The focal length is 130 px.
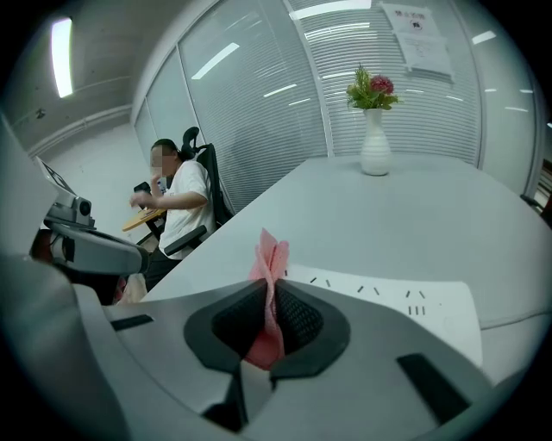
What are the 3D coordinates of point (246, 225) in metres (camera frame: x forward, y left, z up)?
(0.286, 0.060, -0.017)

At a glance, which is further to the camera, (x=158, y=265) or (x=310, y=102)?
(x=310, y=102)

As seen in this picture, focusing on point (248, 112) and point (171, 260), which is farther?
point (248, 112)

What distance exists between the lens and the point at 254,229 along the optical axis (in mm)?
261

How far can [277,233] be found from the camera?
23.0cm

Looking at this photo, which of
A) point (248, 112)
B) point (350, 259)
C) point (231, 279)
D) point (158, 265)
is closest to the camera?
point (350, 259)

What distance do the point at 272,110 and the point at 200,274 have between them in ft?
3.34

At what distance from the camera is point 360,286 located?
94 millimetres

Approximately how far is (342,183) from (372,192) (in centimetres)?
10.1

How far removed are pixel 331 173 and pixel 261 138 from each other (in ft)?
2.34

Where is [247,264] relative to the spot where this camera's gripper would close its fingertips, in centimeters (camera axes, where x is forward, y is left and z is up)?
(7.7, 3.0, -1.7)

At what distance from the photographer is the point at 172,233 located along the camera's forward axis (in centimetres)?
64.9

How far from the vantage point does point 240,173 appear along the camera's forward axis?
120.6cm

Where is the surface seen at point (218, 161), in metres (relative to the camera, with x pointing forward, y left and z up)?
(1.246, 0.571, 0.587)

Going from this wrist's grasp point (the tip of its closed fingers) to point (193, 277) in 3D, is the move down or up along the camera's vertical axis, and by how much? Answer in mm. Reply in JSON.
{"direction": "down", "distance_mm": 45}

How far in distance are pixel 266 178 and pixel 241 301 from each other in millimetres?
1104

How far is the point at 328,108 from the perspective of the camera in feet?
1.99

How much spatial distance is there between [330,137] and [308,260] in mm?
820

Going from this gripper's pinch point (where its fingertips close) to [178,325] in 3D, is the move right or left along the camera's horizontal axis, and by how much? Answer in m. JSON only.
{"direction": "left", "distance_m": 0.031}

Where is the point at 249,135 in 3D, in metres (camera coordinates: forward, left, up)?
(0.942, 0.190, 0.660)

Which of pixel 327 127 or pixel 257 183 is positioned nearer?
pixel 327 127

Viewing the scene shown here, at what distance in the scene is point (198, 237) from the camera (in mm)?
611

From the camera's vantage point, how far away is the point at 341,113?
0.59 m

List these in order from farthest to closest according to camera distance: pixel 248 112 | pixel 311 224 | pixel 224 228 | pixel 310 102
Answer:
pixel 248 112, pixel 310 102, pixel 224 228, pixel 311 224

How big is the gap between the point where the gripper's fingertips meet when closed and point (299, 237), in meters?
0.11

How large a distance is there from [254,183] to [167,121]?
156.5cm

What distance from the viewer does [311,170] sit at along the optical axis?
1.778ft
